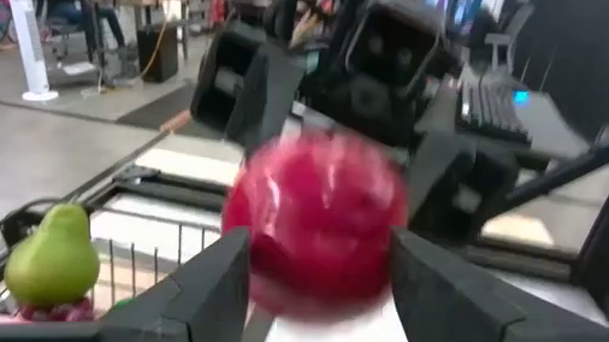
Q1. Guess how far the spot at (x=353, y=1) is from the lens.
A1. 0.260 meters

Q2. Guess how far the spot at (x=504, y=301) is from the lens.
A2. 0.066 meters

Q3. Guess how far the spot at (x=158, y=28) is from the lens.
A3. 3.794 meters

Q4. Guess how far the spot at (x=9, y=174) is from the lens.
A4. 2.189 meters

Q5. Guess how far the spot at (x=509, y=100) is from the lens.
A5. 1.073 meters

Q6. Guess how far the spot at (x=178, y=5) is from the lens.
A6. 4.059 meters

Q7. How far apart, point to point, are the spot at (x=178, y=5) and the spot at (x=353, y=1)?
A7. 4.357 meters

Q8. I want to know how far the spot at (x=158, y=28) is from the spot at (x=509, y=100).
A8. 3.593 meters

